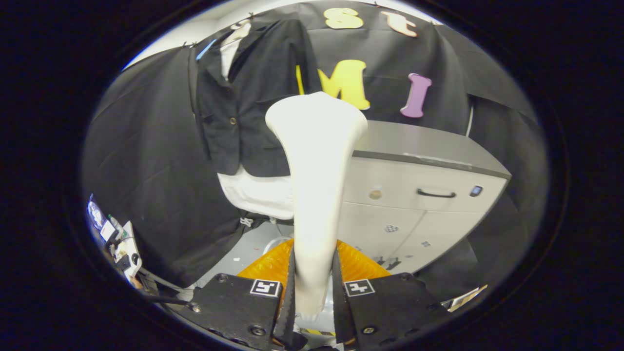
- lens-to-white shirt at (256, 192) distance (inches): 19
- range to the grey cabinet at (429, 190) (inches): 12
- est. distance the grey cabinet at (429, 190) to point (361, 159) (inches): 8
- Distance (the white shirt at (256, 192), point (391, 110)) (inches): 29
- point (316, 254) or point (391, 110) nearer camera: point (316, 254)
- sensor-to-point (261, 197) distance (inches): 19
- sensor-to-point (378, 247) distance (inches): 19
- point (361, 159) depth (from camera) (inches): 12
